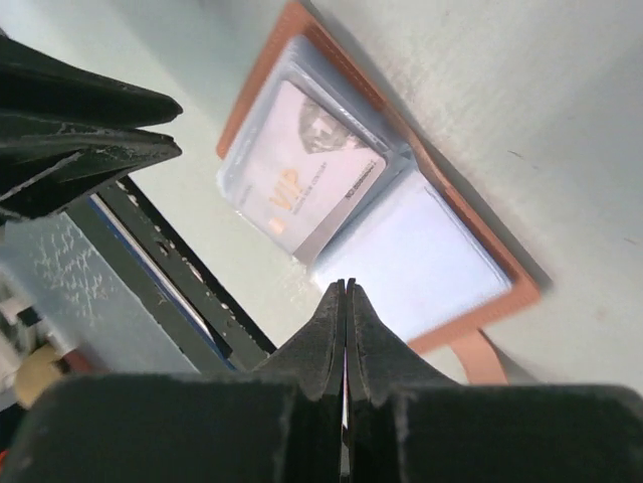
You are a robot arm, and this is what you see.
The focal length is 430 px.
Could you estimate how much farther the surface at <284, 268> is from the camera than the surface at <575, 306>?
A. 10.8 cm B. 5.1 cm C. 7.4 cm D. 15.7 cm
A
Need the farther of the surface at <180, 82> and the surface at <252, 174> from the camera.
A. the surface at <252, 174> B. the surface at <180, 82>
B
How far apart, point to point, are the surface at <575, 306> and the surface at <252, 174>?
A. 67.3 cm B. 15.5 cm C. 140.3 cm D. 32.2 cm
B
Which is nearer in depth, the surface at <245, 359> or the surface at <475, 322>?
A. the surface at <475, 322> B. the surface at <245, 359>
A
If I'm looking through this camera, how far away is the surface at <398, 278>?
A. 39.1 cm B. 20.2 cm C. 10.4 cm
B
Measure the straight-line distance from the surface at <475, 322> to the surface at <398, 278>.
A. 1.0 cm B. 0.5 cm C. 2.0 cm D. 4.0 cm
D
